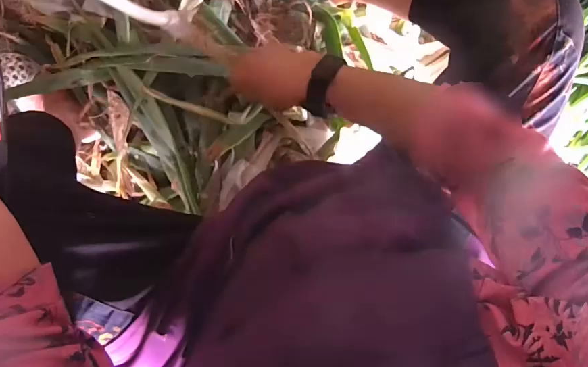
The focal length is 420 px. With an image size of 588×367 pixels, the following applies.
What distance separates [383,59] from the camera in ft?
2.22

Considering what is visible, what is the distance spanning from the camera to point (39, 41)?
59.1 centimetres

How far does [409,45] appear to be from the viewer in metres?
0.72

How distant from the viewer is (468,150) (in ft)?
1.09

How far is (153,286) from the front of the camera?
1.111 feet

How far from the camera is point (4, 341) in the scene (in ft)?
0.67

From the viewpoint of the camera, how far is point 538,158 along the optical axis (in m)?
0.29

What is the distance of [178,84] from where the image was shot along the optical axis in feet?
2.02

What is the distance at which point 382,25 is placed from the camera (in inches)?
27.06
